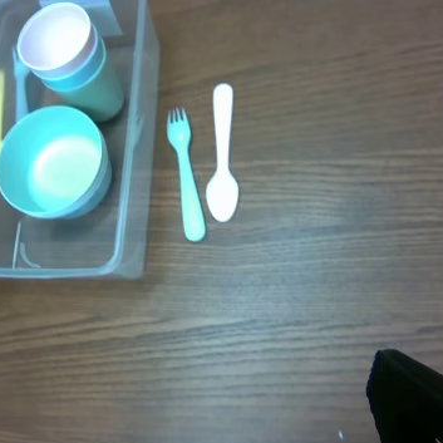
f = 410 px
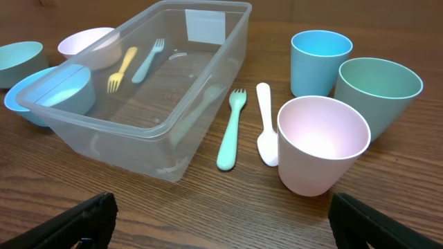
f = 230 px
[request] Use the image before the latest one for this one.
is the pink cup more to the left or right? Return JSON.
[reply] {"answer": "left"}
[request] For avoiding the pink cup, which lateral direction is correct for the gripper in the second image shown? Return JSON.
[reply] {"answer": "left"}
